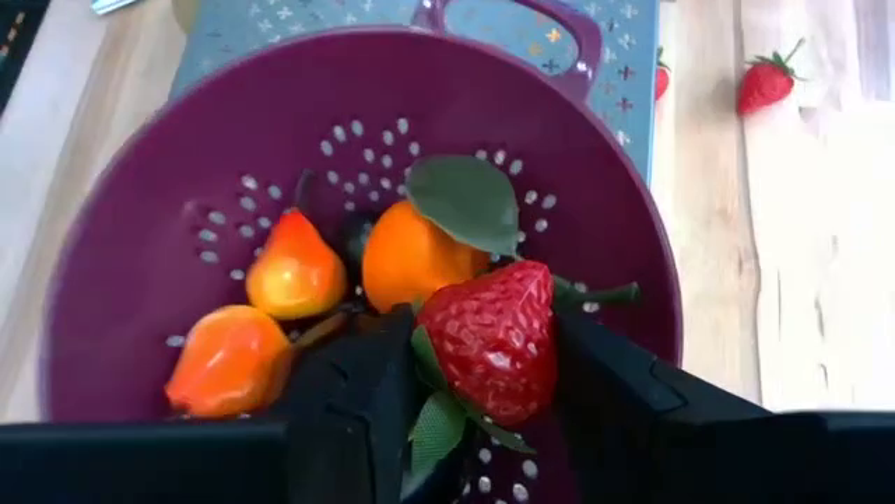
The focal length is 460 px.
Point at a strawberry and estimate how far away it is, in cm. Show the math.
Pixel: (490, 340)
Edges: (476, 277), (528, 418)
Size in the image = sqrt((528 - 476)**2 + (418 - 277)**2) = 150 px
Actual size ~ 3.1 cm
Distance = focal length * actual size / size in the image = 460 * 3.1 / 150 = 9.5 cm
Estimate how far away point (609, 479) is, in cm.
7.3
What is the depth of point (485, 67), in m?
0.125
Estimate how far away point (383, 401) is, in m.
0.068
